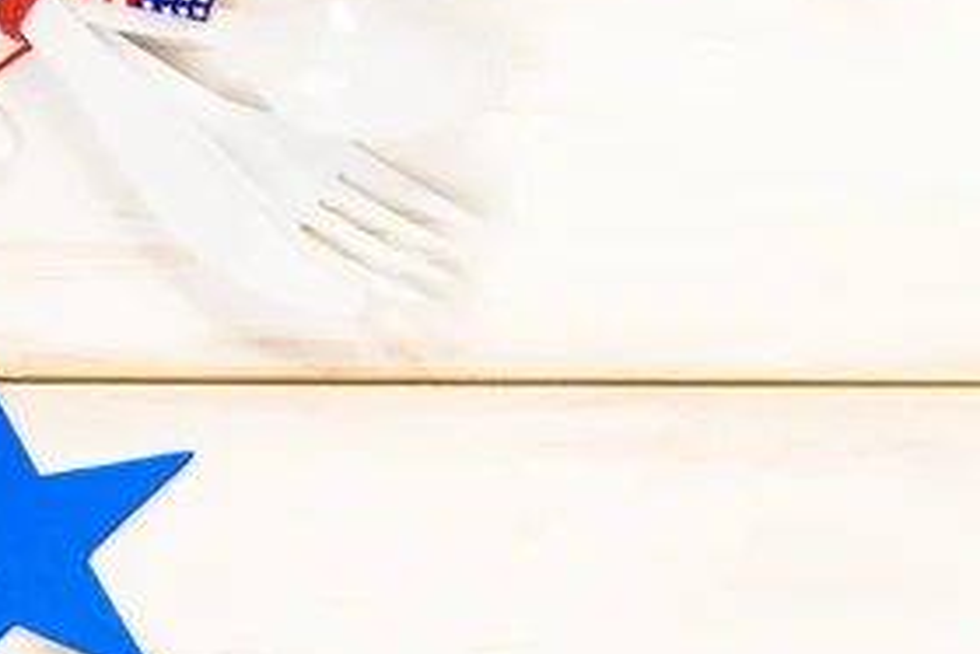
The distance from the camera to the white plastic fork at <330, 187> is 69.5 cm.
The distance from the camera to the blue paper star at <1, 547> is 70.4 cm.
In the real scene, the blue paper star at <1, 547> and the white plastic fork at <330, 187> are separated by 11.3 cm, point to point.
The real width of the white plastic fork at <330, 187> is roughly 2.2 cm.
